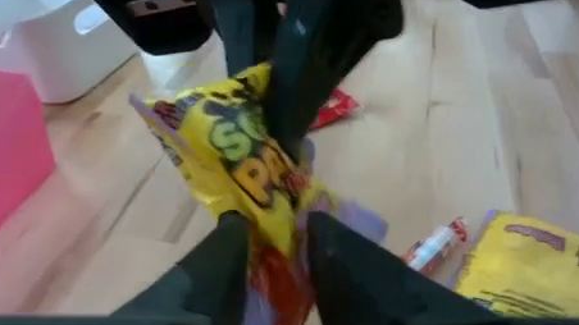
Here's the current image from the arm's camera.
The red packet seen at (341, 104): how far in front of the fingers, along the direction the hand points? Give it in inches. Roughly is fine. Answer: About 8 inches, forward only.
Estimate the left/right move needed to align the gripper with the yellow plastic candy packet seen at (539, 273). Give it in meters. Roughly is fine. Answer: Probably 0.12 meters to the right.
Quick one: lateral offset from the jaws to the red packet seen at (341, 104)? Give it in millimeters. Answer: Roughly 65 millimeters to the right.
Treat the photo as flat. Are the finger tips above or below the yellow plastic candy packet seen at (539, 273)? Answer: In the photo, the finger tips are above the yellow plastic candy packet seen at (539, 273).
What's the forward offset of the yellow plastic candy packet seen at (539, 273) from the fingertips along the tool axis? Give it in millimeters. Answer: I'd say 56 millimeters.
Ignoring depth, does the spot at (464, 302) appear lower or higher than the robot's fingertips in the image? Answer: In the image, the spot at (464, 302) appears lower than the robot's fingertips.
